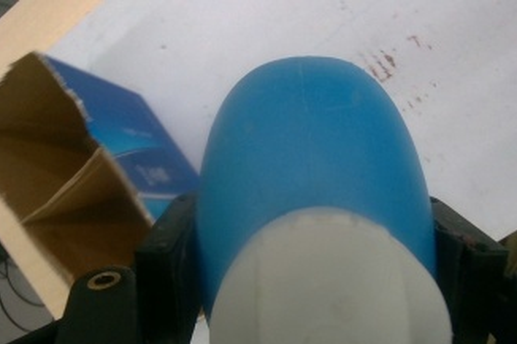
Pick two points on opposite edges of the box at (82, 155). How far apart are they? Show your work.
True size ≈ 17.8 cm
Edge pixels: (11, 210), (146, 106)
Size in the image = √((146 − 11)² + (210 − 106)²) = 170 px
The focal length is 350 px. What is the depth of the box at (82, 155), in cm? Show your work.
Depth = focal length × true size ÷ size in the image = 350 × 17.8 ÷ 170 = 36.6 cm
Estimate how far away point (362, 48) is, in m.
0.388
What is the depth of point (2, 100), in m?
0.294
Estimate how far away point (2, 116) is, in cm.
30.8
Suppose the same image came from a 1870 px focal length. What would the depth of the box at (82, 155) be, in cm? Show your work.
Depth = focal length × true size ÷ size in the image = 1870 × 17.8 ÷ 170 = 195.8 cm
